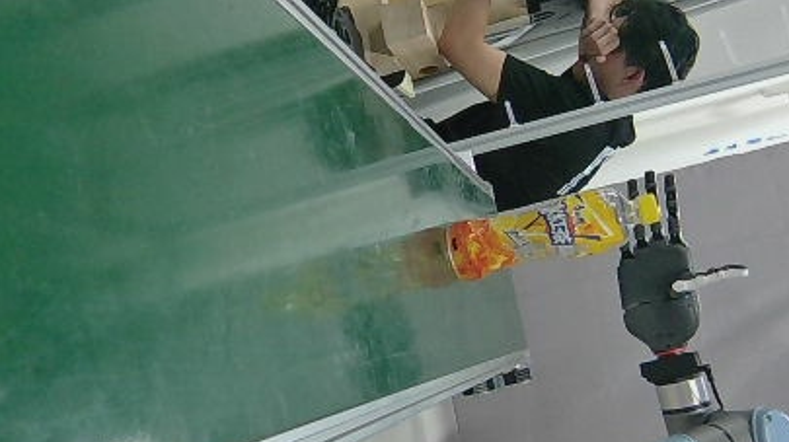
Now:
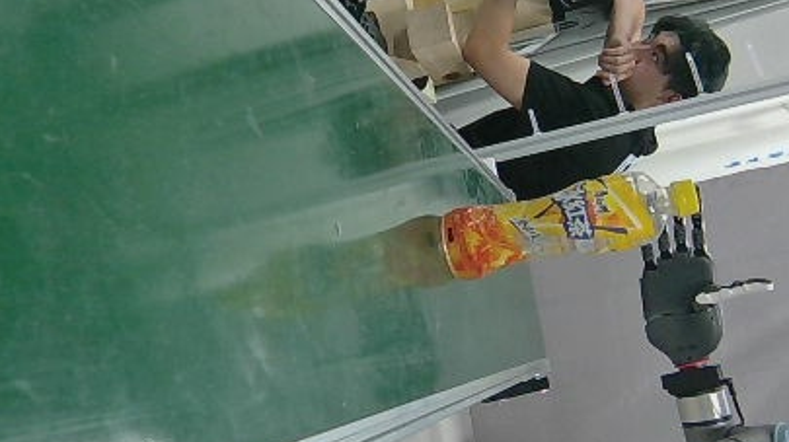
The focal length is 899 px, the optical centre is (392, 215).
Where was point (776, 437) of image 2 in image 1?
[754, 421]
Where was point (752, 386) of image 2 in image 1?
[731, 371]
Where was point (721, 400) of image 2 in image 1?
[700, 386]
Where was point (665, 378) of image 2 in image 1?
[644, 366]
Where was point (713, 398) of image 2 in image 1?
[692, 384]
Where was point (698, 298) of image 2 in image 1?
[675, 286]
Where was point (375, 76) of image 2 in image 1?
[343, 75]
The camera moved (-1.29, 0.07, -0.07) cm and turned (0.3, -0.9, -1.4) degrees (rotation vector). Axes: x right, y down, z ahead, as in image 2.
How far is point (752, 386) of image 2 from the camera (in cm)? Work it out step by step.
In image 1: (731, 371)
Lens distortion: small
With the camera's turn undone = (731, 371) rotated by (-0.3, 0.9, 1.4) degrees = (744, 385)
Shift in x = 744 - 752 = -8 px, too small to triangulate
Depth by eye ≈ 158.8 cm
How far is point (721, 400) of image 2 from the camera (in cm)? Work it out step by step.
In image 1: (700, 386)
Lens distortion: small
With the camera's turn undone = (700, 386) rotated by (-0.3, 0.9, 1.4) degrees = (712, 400)
Shift in x = 712 - 721 = -9 px, too small to triangulate
Depth by eye ≈ 127.3 cm
